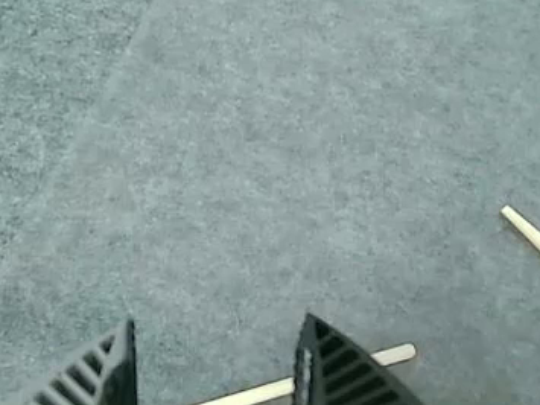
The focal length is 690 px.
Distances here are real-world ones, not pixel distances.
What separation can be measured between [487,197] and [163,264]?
0.477ft

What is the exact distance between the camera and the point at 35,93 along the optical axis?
31.6 centimetres

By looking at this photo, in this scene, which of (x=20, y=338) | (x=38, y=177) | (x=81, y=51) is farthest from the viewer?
(x=81, y=51)

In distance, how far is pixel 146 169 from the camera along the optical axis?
0.304 meters

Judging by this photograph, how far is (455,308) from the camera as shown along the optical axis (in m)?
0.293

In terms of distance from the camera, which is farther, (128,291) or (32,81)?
(32,81)

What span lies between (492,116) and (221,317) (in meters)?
0.159

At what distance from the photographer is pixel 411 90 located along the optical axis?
33.6 cm

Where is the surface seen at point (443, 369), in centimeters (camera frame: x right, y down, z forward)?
(6.9, 6.6, 28.1)

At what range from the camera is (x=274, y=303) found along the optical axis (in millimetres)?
285

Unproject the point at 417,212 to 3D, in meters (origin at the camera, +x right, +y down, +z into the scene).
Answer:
(0.064, 0.005, 0.309)

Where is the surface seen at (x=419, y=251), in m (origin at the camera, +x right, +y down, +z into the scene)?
(0.063, 0.021, 0.302)

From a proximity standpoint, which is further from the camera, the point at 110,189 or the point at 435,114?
the point at 435,114

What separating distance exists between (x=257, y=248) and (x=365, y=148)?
71 millimetres

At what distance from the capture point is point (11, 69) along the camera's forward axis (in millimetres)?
320

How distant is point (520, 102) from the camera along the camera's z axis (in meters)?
0.339

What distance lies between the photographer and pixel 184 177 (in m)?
0.305

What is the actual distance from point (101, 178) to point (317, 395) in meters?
0.213

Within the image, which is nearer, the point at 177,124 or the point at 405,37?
the point at 177,124

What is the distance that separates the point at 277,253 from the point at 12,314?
0.371 ft

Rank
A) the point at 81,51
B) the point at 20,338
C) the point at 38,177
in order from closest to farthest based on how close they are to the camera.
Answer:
the point at 20,338 → the point at 38,177 → the point at 81,51

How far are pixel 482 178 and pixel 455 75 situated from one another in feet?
0.181

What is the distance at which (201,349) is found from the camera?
10.74 inches
